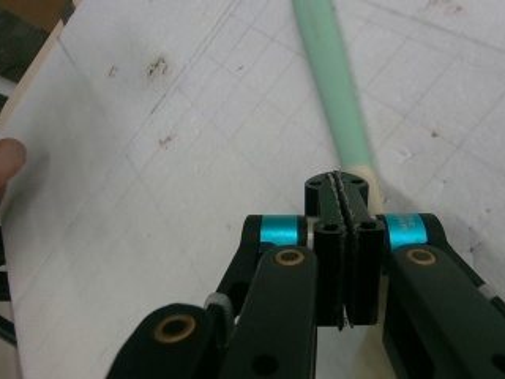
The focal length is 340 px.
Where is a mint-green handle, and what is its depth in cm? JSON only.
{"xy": [316, 18], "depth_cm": 14.5}
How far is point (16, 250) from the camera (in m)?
0.231
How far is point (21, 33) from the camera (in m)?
2.031
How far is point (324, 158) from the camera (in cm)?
12.2
